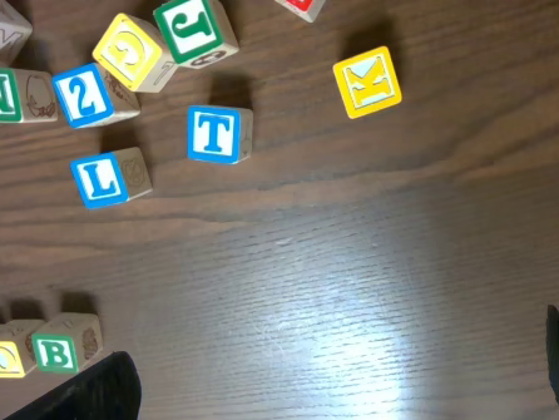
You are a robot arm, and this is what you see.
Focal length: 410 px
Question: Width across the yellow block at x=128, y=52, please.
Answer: About 0.031 meters.

